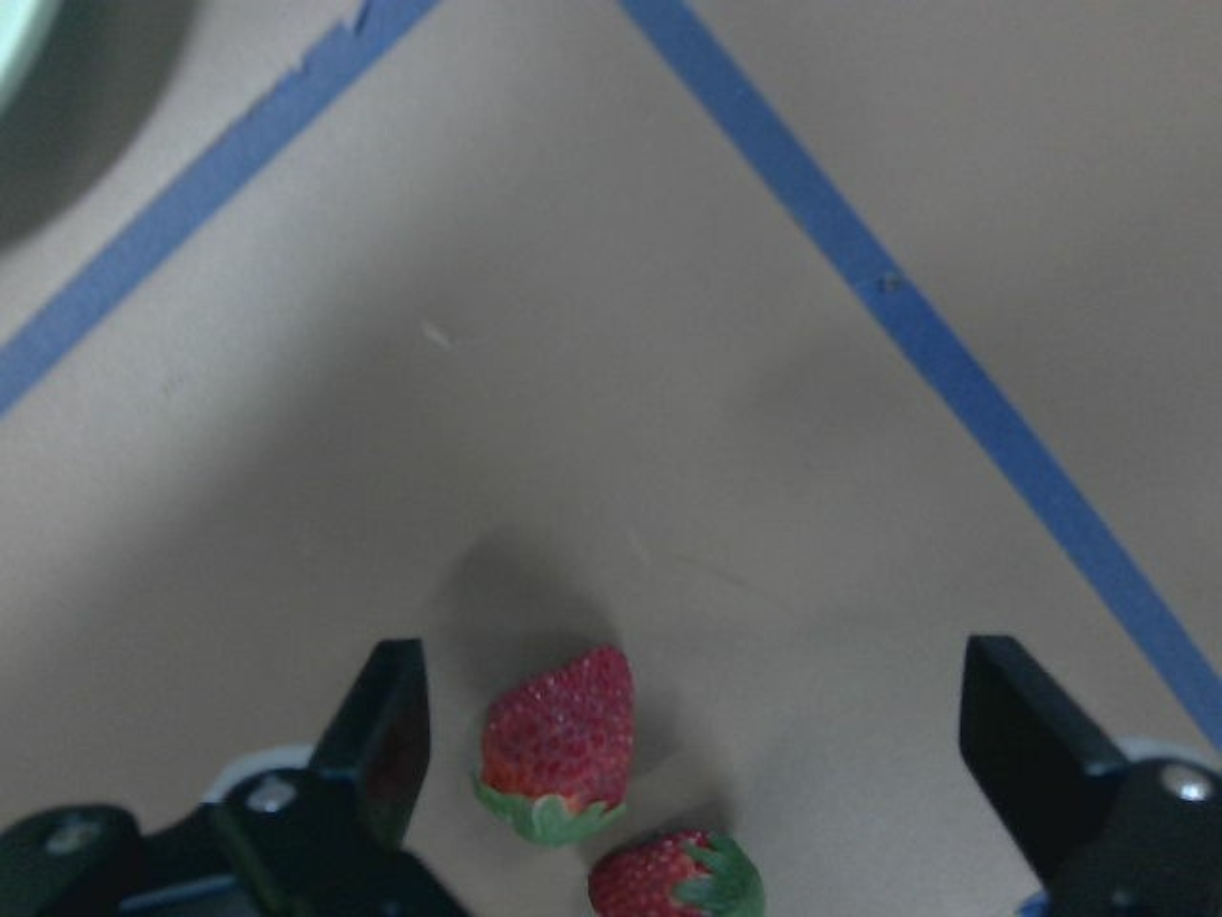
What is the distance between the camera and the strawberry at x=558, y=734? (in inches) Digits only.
6.7

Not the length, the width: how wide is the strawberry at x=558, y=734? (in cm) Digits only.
2.9

